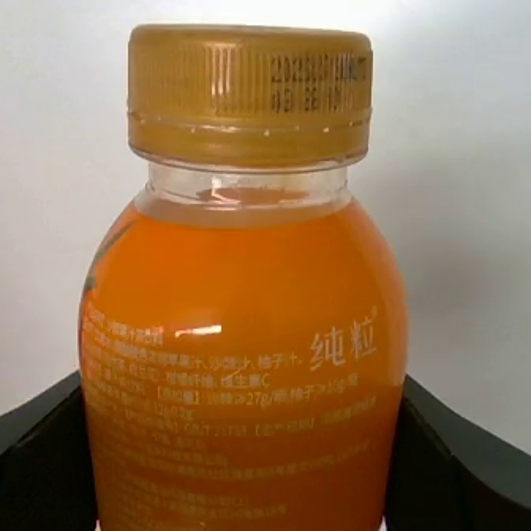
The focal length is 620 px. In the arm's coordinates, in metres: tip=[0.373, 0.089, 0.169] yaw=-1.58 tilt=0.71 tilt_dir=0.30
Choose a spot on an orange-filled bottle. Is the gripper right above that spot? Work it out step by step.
Orange-filled bottle: pixel (242, 321)
Going straight down, the gripper lands at: (246, 369)
Gap right in the image ≈ 0.018 m
Gap up in the image ≈ 0.027 m
Image right, in the arm's axes = (cos(yaw), sin(yaw)) = (cos(-1.58), sin(-1.58)) = (-0.009, -1.000)
Image up, in the arm's axes = (-sin(yaw), cos(yaw)) = (1.000, -0.009)
Move = gap right * image right + gap up * image up = 0.018 * (-0.009, -1.000) + 0.027 * (1.000, -0.009) = (0.027, -0.018) m
Goal = tip + move = (0.373, 0.089) + (0.027, -0.018) = (0.400, 0.071) m
Length of the move = sqrt(0.027^2 + (-0.018)^2) = 0.032 m
Lined up (within 0.02 m)? 0.032 >= 0.02, so no
